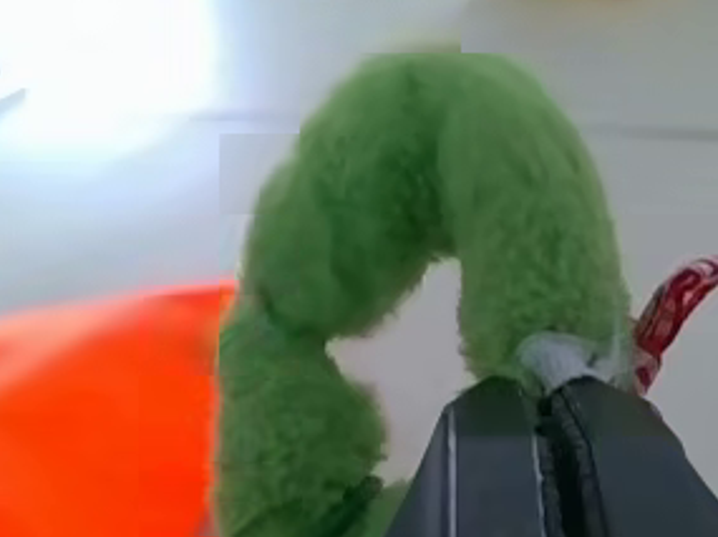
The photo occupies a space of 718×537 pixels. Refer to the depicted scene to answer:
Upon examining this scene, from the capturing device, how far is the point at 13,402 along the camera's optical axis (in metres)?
0.24

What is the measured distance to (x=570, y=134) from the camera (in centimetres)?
10.9

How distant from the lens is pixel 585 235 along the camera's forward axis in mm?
104

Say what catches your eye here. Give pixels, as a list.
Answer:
- ring (409, 263)

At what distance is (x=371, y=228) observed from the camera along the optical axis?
11.7cm

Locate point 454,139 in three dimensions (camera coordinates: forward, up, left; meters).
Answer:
(0.110, 0.014, -0.011)

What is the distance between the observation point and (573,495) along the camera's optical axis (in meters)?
0.07

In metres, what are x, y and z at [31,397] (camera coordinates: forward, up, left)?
(0.246, -0.031, 0.079)

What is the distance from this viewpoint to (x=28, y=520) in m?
0.22

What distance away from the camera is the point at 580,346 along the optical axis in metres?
0.10

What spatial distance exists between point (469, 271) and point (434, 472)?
34mm

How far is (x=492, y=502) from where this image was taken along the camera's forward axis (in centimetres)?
7.1
